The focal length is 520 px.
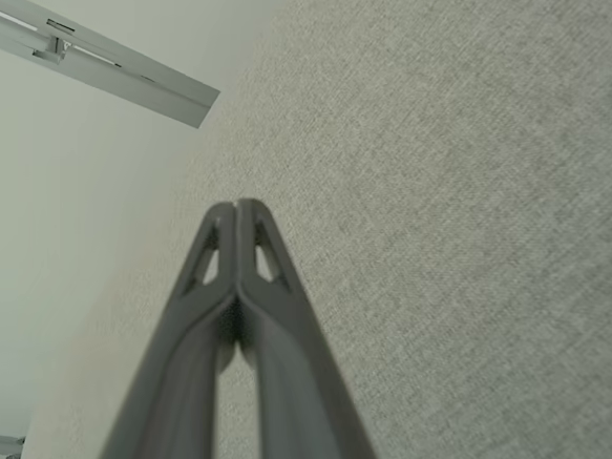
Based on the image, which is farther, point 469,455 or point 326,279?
point 326,279

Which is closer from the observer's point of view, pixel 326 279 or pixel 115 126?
pixel 326 279

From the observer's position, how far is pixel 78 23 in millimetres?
610

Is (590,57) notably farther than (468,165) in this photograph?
No

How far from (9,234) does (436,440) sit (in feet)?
2.694

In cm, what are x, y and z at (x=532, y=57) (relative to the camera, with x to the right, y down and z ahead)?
(7.2, -5.6, 17.6)

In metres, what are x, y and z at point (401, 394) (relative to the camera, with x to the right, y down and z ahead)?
(0.030, 0.053, 0.181)

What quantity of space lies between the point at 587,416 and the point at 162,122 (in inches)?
27.61

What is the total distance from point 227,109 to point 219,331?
0.318 metres

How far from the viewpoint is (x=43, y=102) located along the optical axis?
66.8cm

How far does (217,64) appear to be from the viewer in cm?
69.9

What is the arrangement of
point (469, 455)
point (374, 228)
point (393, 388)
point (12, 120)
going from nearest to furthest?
point (469, 455), point (393, 388), point (374, 228), point (12, 120)

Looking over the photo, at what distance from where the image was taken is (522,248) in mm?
162

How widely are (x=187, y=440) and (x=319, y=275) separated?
0.164 metres

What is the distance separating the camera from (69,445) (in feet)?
1.397

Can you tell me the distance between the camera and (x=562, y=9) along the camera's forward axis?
172 millimetres

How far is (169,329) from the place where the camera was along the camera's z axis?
0.073 metres

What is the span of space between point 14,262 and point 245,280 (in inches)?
35.46

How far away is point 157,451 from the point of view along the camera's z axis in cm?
6.0

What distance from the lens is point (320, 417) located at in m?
0.064

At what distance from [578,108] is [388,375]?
101mm

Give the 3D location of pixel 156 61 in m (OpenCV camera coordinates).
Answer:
(-0.206, -0.233, 0.681)

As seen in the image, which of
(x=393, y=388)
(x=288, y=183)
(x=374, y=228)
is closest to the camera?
(x=393, y=388)
